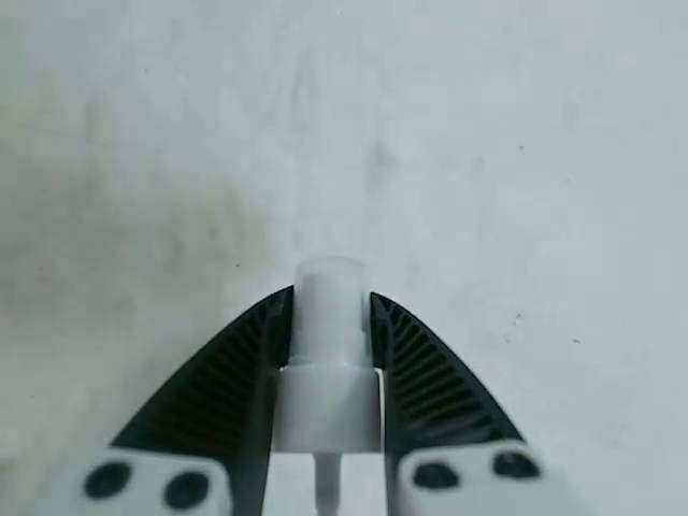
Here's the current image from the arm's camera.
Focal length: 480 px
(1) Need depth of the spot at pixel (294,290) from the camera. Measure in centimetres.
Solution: approximately 13.4 cm
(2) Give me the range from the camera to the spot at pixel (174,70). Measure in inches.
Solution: approximately 6.8 in
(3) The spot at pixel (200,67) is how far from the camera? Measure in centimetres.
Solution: approximately 17.6 cm
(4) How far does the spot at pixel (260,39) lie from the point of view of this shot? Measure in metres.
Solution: approximately 0.183 m
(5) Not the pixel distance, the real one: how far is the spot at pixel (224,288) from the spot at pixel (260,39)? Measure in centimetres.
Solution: approximately 9.4 cm
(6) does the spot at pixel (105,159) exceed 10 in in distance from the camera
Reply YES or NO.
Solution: NO
